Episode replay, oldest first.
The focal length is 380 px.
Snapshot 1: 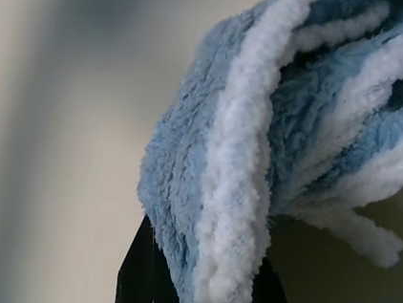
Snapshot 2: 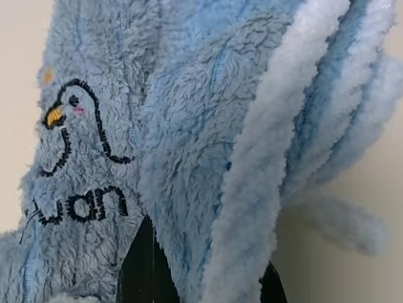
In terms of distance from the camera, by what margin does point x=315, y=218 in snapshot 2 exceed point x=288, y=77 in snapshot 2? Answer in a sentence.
Depth difference is 0.041 metres.
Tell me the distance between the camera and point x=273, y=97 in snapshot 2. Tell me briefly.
0.086 metres from the camera.
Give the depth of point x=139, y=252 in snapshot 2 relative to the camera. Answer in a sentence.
It's about 0.088 metres away.
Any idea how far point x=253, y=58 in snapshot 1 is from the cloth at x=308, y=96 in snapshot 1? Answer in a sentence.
It comes to 0.024 metres.
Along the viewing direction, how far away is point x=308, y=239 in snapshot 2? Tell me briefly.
Roughly 0.127 metres.
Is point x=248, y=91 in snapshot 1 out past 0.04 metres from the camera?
Yes.
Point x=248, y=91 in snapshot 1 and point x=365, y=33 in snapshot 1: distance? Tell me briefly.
Approximately 0.046 metres.
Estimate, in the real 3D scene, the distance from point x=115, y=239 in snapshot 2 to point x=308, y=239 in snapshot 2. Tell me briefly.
roughly 0.066 metres
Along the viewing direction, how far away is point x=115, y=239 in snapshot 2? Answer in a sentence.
The camera is 0.096 metres from point x=115, y=239 in snapshot 2.
